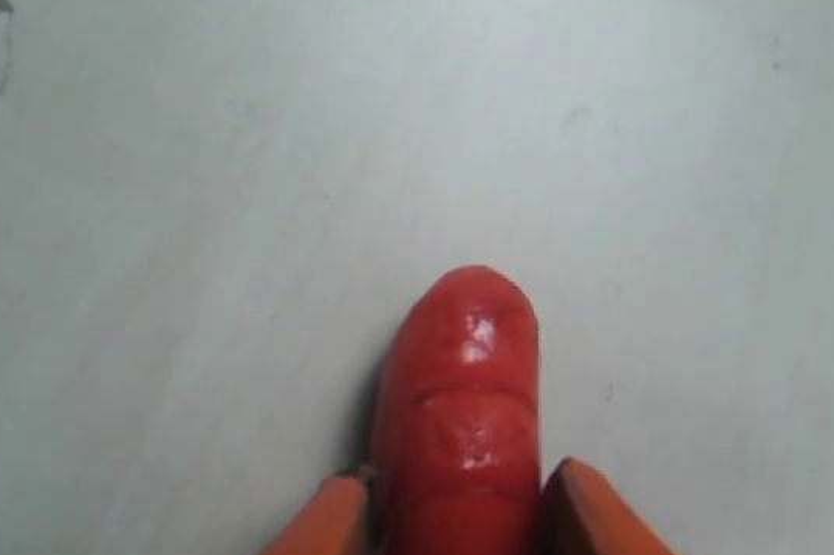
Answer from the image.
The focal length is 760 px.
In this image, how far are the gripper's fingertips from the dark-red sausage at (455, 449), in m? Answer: 0.021
